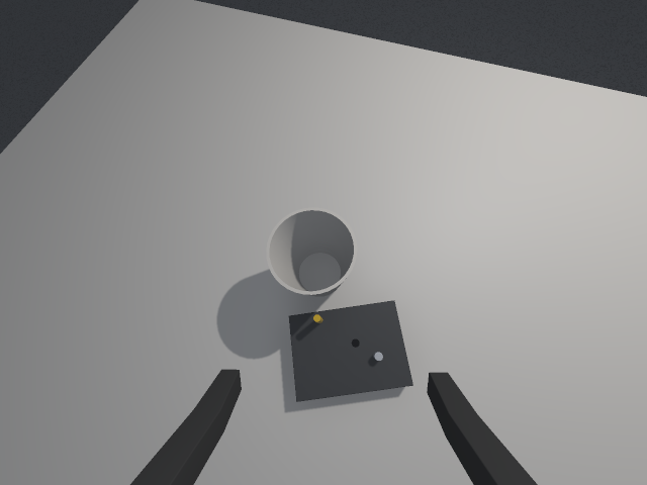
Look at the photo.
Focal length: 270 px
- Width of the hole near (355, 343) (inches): 0.3 inches
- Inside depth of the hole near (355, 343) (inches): 0.5 inches
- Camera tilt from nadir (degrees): 20°
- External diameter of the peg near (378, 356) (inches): 0.3 inches
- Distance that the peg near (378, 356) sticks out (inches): 0.4 inches
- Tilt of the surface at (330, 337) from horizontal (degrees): 0°
